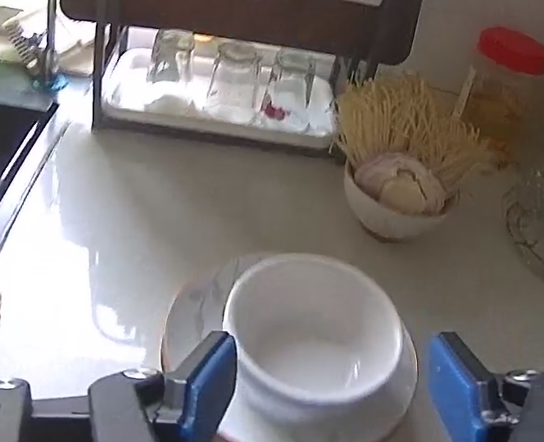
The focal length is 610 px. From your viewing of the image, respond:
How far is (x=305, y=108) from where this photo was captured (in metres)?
0.726

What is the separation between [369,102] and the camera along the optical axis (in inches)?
23.78

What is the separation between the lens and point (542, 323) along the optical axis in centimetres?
57.6

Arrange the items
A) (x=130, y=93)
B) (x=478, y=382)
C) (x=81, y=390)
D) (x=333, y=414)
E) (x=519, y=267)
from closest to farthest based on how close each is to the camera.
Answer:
(x=478, y=382) < (x=333, y=414) < (x=81, y=390) < (x=519, y=267) < (x=130, y=93)

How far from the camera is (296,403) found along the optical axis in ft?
1.234

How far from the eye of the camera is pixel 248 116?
0.722 meters

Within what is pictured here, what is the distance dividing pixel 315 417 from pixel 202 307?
0.132 m

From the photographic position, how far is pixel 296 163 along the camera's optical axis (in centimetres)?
69.6

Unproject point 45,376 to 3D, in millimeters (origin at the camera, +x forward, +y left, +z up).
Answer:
(436, 173, -117)

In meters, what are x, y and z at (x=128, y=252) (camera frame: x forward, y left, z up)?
(0.549, 0.130, -0.029)

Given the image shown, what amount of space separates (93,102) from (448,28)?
447mm

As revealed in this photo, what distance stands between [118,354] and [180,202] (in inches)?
7.60

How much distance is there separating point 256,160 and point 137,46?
0.240m

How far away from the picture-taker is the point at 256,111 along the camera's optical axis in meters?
0.726

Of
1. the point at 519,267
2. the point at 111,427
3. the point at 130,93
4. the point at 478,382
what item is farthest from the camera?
the point at 130,93

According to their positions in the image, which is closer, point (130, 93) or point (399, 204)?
point (399, 204)

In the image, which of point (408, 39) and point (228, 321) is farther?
point (408, 39)

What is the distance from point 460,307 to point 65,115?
0.479 metres

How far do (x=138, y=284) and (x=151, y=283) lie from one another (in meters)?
0.012

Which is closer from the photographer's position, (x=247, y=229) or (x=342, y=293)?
(x=342, y=293)

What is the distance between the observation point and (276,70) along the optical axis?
0.706 metres

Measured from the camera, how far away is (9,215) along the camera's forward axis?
1.807ft

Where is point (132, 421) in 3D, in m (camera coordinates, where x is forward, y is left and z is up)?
(0.089, 0.021, -0.030)
